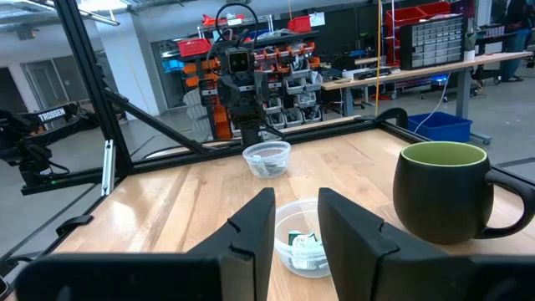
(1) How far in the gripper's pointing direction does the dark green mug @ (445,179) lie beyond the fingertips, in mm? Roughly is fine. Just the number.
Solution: 158
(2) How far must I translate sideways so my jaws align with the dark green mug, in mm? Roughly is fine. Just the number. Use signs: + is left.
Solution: -172
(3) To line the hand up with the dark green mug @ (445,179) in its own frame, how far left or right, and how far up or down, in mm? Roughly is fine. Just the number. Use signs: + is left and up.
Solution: [-172, -70]
